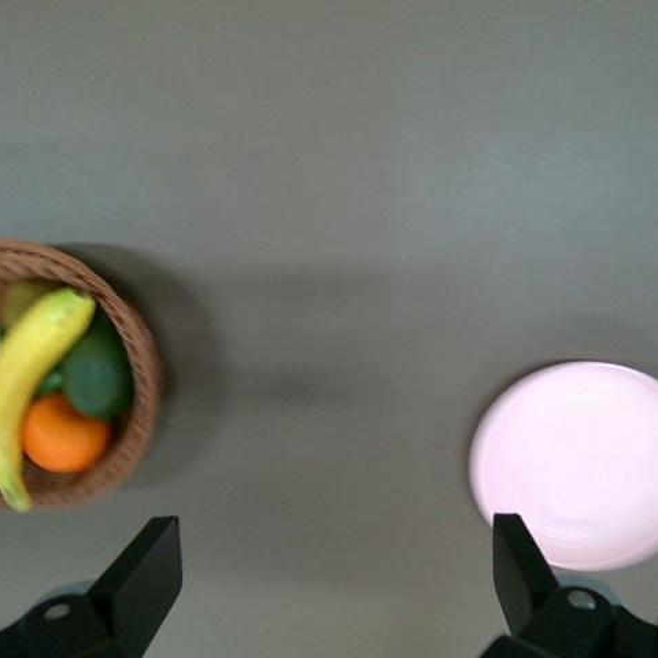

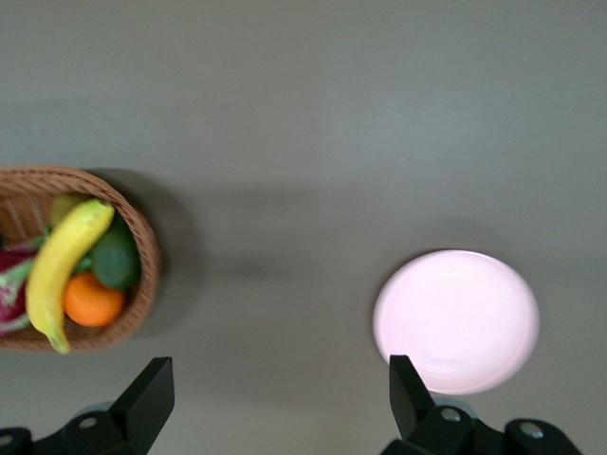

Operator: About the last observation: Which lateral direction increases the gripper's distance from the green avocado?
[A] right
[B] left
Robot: A
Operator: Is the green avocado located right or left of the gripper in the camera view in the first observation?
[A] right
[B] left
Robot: B
